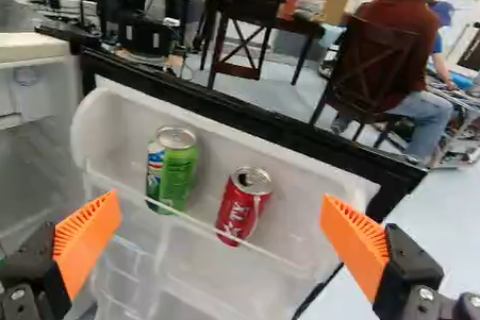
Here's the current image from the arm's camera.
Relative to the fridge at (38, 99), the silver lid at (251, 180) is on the right in the image.
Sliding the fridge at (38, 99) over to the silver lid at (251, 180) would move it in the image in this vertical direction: down.
